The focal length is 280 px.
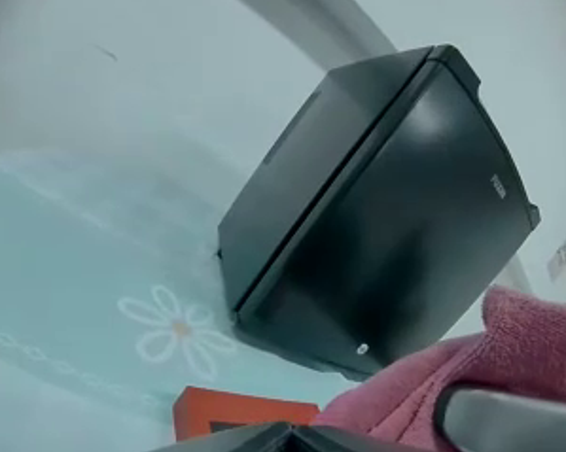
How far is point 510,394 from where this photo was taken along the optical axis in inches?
2.67

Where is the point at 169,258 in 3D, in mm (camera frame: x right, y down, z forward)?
(-185, 49, 447)

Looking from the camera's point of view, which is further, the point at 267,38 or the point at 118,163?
the point at 267,38

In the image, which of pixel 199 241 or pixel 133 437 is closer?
pixel 133 437

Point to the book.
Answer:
(239, 413)

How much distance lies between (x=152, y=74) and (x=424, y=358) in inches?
35.31

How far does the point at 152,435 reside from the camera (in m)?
0.177

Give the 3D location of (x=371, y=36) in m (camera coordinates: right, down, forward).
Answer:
(0.255, -0.570, 0.777)

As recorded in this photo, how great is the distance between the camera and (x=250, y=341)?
1.261 ft

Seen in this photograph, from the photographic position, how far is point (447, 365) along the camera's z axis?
3.54 inches

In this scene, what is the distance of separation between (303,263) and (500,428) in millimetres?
287

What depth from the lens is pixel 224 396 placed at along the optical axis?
22.0cm

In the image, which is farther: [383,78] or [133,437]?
[383,78]

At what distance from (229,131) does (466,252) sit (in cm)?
70.4

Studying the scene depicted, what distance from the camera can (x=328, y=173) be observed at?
0.355 m

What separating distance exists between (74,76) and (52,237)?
0.630 meters

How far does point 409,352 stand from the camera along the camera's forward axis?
46.9cm

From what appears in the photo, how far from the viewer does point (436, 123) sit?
1.042 feet
